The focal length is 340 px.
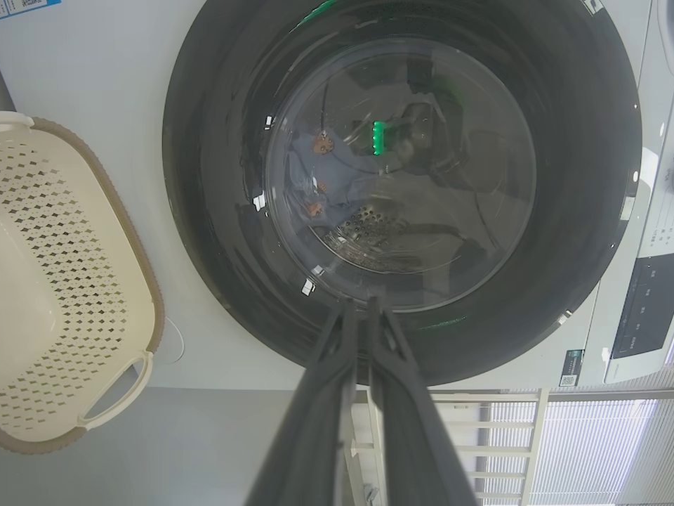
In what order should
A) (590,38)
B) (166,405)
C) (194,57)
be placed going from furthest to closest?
(166,405), (194,57), (590,38)

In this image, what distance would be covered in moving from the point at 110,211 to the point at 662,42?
0.623 metres

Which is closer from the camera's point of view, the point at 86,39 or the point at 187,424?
the point at 86,39

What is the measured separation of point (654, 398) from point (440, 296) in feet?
2.296

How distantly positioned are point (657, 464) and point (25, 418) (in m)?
1.257

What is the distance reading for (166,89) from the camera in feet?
1.290

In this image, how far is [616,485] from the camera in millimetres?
790

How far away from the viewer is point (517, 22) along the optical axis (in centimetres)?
29.1

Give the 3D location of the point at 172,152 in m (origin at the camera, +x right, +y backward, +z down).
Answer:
(-0.170, -0.378, -0.104)

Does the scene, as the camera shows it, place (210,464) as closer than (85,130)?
No

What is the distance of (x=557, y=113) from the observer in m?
0.308

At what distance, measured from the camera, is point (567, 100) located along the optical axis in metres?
0.298

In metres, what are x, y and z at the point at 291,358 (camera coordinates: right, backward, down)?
(-0.056, -0.438, 0.135)

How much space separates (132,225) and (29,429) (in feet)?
0.779

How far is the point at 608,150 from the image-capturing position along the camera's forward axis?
0.968 ft

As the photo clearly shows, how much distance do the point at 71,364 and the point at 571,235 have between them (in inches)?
23.83

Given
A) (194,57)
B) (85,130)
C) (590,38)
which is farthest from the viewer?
(85,130)

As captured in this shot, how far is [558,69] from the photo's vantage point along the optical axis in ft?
0.956

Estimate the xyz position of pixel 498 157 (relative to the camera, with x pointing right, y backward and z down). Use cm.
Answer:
(17.6, -35.8, -10.3)

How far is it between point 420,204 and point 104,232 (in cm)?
38.4

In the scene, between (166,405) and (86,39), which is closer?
(86,39)

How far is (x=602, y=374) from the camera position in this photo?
43.5 cm

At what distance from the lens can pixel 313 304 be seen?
16.93 inches
